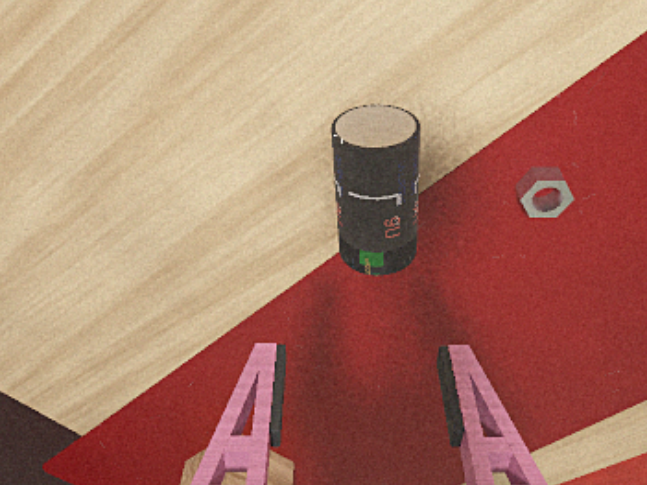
What's the distance from my viewpoint to the spot at pixel x=570, y=39, in cm? Answer: 21.4
From the camera, how far is the spot at pixel x=437, y=299, in cm? Answer: 30.6
What's the depth of the spot at pixel x=0, y=401 in this frame, in cm? Answer: 57.9
What's the distance to the nut at pixel x=544, y=201 from the camera position, in cm? Answer: 25.9
If I'm looking through this camera, how far away is the battery at pixel x=376, y=187, in cm? Answer: 22.0
What's farther from the viewpoint: the spot at pixel x=258, y=458 or the spot at pixel x=557, y=391? Answer: spot at pixel x=557, y=391
Can you tell how far the spot at pixel x=358, y=133 is from the camera, in cm? Answer: 21.8
